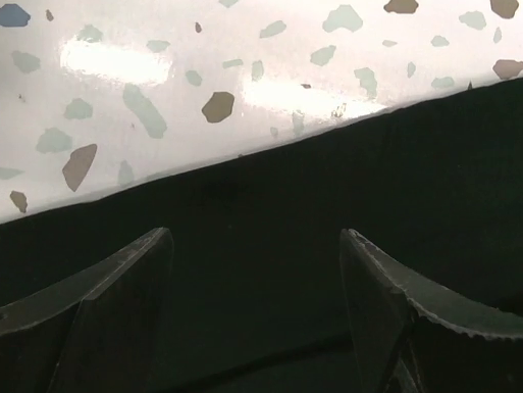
[INFO] the black cloth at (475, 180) lateral side vs the fingertips: right
[INFO] TCP approach offset of the black cloth: 70mm
